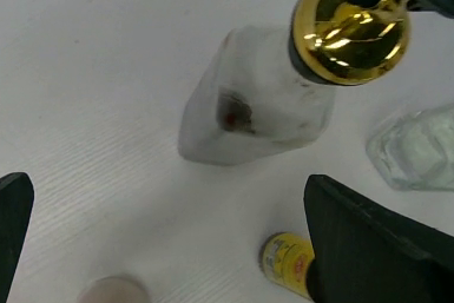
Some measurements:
my fingertips and the yellow-capped bottle at (262, 101), less than 4 cm apart? Answer yes or no.
No.

